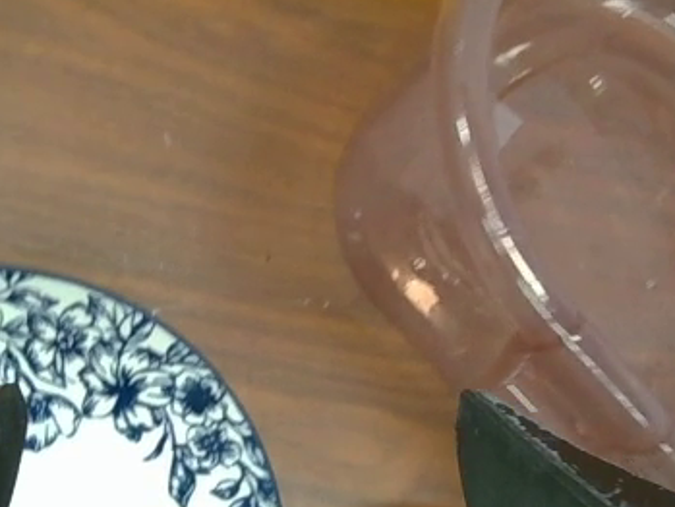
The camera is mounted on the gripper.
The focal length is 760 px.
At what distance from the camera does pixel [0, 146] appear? 30 centimetres
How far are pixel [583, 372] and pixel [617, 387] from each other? 1 centimetre
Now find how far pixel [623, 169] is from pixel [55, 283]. 30 centimetres
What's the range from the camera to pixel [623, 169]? 42 centimetres
